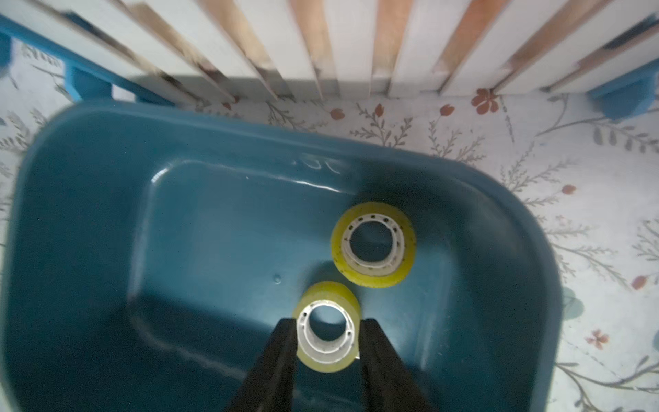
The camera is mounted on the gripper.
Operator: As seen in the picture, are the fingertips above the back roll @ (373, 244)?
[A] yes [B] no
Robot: [B]
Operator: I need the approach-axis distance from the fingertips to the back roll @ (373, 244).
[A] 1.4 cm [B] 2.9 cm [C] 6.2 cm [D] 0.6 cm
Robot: [C]
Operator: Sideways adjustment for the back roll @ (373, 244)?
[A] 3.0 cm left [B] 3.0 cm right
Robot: [B]
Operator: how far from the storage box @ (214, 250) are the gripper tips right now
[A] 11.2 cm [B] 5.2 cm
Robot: [A]
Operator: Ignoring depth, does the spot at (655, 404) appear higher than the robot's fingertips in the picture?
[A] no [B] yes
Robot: [A]
